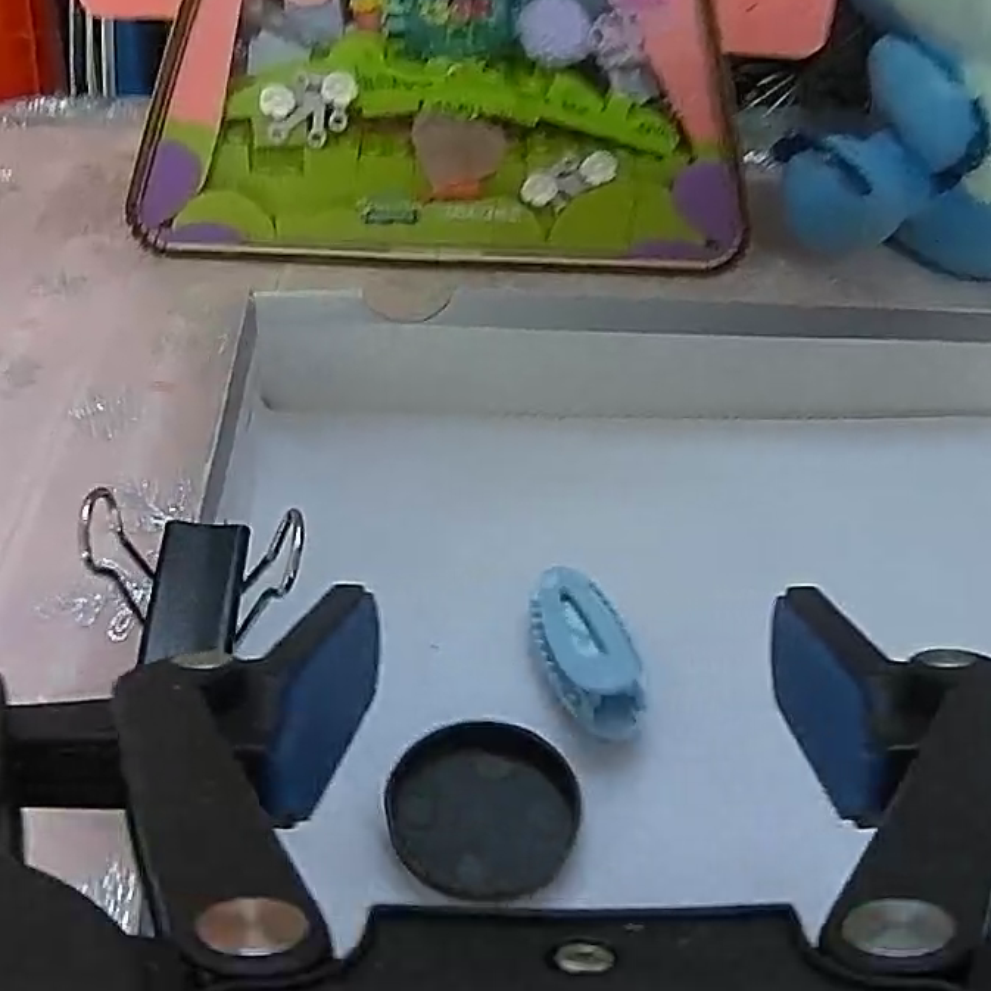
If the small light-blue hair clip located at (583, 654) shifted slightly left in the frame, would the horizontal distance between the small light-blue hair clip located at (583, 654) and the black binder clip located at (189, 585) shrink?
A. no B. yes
B
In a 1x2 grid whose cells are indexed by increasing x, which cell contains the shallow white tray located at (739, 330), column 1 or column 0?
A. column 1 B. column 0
A
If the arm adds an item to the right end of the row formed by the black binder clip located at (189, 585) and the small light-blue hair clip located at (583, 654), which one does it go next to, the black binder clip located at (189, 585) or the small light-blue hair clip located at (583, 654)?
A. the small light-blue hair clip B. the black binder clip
A
